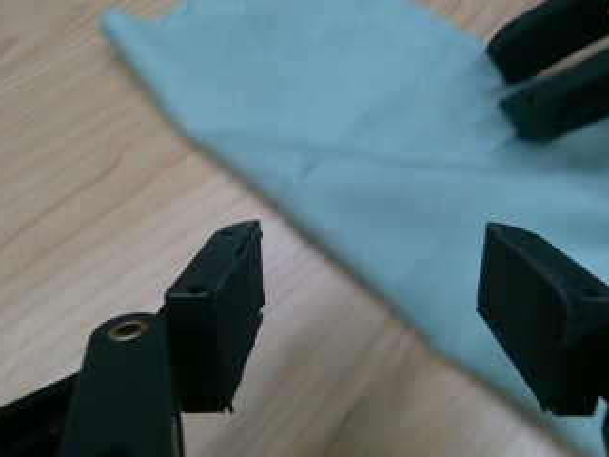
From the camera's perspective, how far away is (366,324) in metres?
0.125

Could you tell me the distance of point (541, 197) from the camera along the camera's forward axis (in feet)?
0.456

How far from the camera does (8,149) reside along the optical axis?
0.541ft

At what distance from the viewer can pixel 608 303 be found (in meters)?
0.062

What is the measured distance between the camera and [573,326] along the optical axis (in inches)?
2.51

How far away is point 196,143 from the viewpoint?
0.161 meters

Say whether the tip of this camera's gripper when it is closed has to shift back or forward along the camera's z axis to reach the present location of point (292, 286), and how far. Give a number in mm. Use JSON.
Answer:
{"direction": "forward", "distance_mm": 20}

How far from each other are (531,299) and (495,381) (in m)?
0.052

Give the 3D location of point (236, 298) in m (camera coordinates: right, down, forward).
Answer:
(-0.013, 0.014, 0.081)

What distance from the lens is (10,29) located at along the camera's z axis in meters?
0.198

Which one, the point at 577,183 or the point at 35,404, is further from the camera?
the point at 577,183

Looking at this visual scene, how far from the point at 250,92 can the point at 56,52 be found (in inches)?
3.67

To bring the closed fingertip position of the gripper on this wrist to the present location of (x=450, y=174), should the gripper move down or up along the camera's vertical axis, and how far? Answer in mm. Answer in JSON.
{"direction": "up", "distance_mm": 26}

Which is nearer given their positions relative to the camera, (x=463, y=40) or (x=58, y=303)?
(x=58, y=303)

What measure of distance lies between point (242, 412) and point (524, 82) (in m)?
0.159

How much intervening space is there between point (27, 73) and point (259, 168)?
117 mm

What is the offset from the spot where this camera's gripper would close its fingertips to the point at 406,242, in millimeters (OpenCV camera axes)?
(16, -2, 24)

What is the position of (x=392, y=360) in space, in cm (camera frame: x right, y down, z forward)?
(2.6, 3.9, 11.9)

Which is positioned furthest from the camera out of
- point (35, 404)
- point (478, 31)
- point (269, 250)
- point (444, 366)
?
point (478, 31)

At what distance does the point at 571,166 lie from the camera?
0.144 metres

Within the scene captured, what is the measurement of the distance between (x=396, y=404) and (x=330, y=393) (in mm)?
19

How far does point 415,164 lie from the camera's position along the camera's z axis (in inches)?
5.85

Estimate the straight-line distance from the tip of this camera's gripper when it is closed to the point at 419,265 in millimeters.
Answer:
29

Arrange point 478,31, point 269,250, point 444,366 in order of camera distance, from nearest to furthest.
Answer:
point 444,366, point 269,250, point 478,31

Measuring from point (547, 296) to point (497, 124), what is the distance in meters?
0.104

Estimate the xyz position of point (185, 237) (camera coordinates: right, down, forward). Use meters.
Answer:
(-0.040, 0.003, 0.142)
